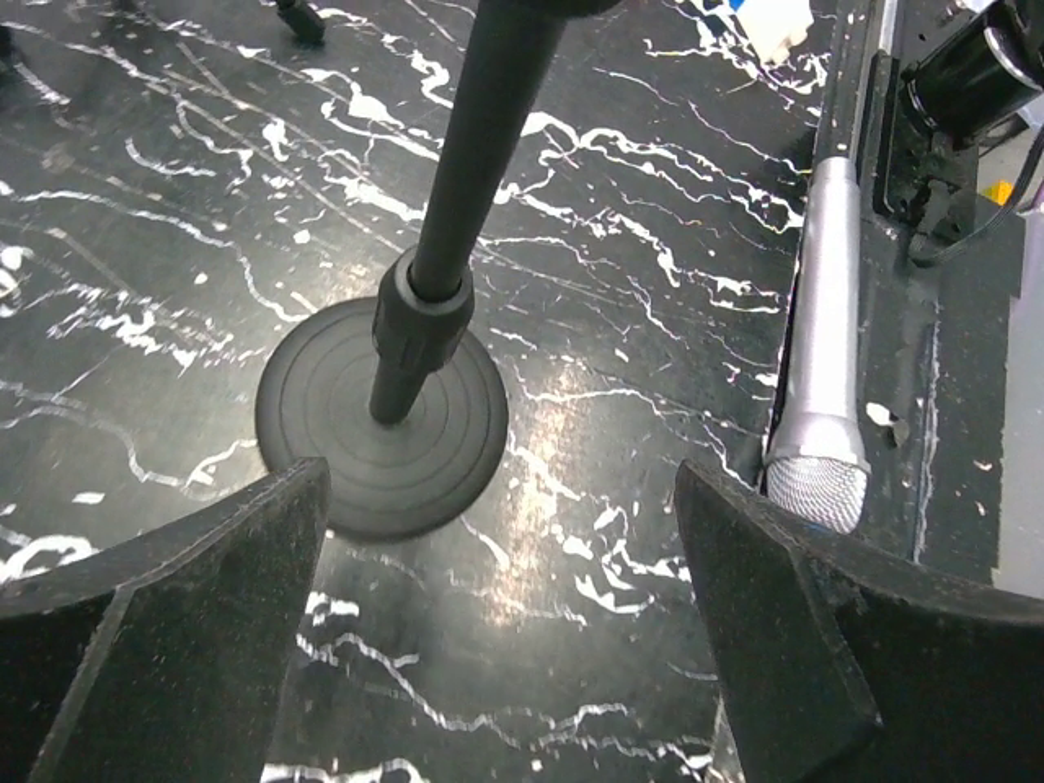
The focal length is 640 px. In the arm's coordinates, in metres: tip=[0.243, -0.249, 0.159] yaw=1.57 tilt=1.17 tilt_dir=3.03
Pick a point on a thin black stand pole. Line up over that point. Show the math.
Thin black stand pole: at (513, 44)
Going straight down, the gripper lands at: (424, 524)
Error right in the image ≈ -0.017 m, ignoring height (the point only appears right of the landing spot because of the viewpoint)
Error up in the image ≈ 0.049 m
Image right, in the arm's axes = (cos(yaw), sin(yaw)) = (cos(1.57), sin(1.57)) = (0.001, 1.000)
Image up, in the arm's axes = (-sin(yaw), cos(yaw)) = (-1.000, 0.001)
Move = error right * image right + error up * image up = -0.017 * (0.001, 1.000) + 0.049 * (-1.000, 0.001) = (-0.049, -0.017) m
New position = tip + move = (0.243, -0.249) + (-0.049, -0.017) = (0.194, -0.266) m
Distance to move = sqrt((-0.049)^2 + (-0.017)^2) = 0.052 m
Already lined up (within 0.02 m)? 0.052 >= 0.02, so no
